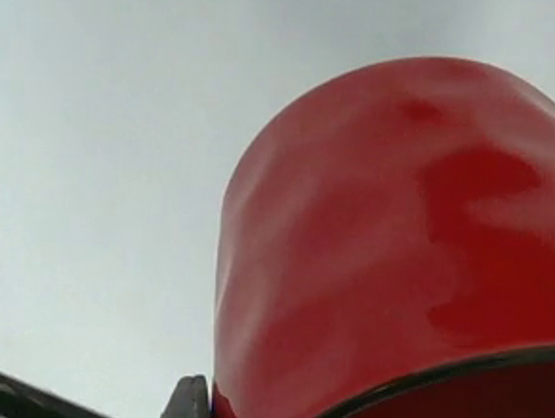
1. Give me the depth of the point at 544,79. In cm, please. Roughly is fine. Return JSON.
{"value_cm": 27}
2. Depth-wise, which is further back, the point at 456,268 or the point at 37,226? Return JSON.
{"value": "point at 37,226"}
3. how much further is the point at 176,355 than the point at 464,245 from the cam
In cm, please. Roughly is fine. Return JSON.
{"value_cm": 23}
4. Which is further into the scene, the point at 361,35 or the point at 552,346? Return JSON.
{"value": "point at 361,35"}
